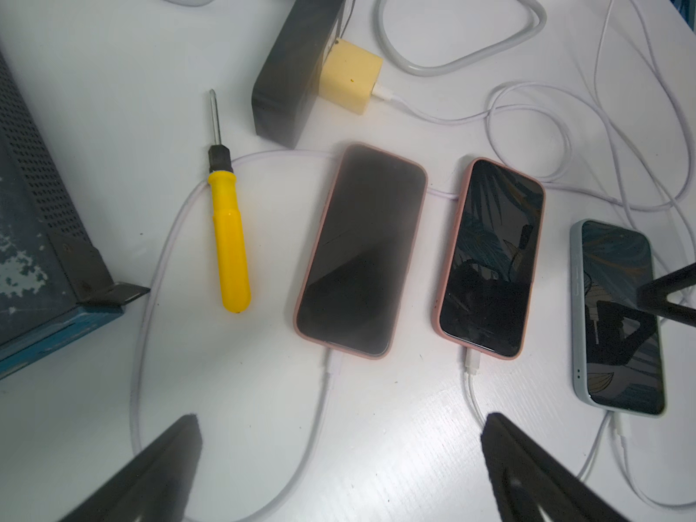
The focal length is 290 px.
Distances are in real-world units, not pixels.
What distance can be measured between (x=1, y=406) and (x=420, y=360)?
0.266 meters

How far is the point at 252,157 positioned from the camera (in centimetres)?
22.9

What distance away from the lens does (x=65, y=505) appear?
0.165 m

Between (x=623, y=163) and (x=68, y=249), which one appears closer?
(x=68, y=249)

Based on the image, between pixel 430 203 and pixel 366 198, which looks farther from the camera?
pixel 430 203

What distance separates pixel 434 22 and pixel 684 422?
0.406 metres

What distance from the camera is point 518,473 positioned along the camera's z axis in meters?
0.078

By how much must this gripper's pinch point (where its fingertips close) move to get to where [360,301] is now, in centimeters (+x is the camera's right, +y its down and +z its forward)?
(1.2, -2.2, 11.5)

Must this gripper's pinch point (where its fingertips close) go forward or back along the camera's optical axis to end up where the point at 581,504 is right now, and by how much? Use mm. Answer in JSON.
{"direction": "back", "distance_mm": 34}

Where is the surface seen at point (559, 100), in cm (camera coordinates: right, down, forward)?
(21.6, -15.4, 30.4)

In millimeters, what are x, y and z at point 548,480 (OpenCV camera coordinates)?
(46, 47, 68)

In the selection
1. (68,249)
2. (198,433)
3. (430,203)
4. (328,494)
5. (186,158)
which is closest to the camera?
(198,433)

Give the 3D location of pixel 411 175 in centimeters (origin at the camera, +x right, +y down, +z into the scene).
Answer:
(5.1, -6.4, 23.7)

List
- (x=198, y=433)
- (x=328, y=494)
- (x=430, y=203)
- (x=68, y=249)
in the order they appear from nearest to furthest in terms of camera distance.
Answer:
(x=198, y=433)
(x=68, y=249)
(x=328, y=494)
(x=430, y=203)

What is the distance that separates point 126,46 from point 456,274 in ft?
1.026

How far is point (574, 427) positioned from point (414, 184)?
8.63 inches

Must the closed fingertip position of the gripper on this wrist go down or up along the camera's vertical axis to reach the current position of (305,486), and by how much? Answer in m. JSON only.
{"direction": "down", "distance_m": 0.087}

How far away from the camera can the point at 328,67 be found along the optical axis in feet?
0.750

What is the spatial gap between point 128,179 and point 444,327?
0.254 m

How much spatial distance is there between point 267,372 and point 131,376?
0.280 ft

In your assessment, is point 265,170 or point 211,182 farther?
point 265,170

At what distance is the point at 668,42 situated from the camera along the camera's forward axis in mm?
354

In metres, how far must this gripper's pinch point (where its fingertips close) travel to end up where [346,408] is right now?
0.118

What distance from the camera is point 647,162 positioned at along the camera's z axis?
30.8 centimetres

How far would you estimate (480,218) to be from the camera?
0.801 feet

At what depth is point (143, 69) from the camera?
0.742 ft

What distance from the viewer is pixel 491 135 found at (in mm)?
275
